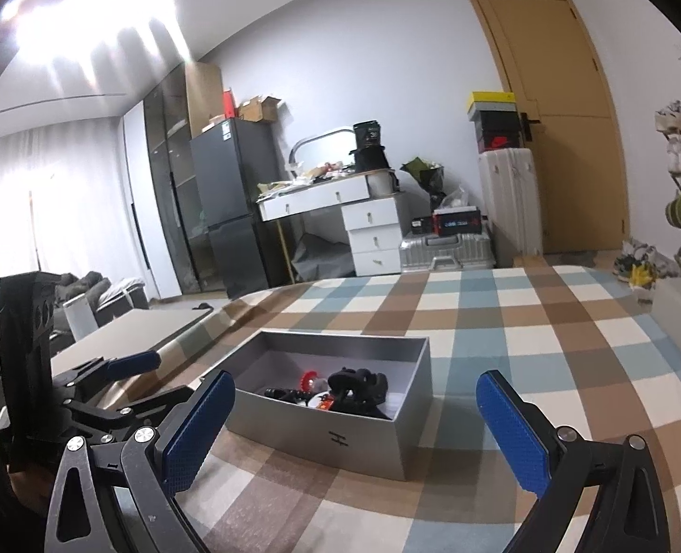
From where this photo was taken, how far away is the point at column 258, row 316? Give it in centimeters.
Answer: I'd say 54.5 centimeters.
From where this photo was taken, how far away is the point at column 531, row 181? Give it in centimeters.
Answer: I'd say 123.5 centimeters.
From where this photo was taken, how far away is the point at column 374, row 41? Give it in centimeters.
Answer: I'd say 169.1 centimeters.
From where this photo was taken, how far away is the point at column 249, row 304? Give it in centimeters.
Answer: I'd say 57.3 centimeters.
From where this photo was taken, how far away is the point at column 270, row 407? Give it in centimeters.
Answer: I'd say 19.1 centimeters.
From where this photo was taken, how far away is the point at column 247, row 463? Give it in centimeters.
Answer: I'd say 20.0 centimeters.
